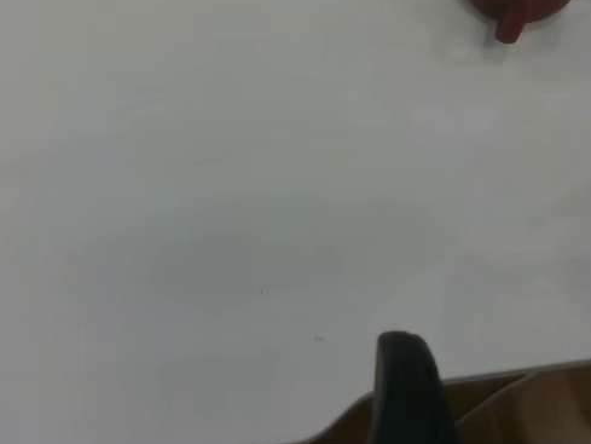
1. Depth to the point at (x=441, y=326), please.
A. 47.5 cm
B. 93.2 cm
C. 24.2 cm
A
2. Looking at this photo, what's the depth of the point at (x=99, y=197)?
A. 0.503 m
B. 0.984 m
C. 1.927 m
A
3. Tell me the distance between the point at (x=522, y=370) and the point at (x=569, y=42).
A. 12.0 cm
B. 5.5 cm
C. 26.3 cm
C
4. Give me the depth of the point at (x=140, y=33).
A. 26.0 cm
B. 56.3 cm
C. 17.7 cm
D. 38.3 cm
B
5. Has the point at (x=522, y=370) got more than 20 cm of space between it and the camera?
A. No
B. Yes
B
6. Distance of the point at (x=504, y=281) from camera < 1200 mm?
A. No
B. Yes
B
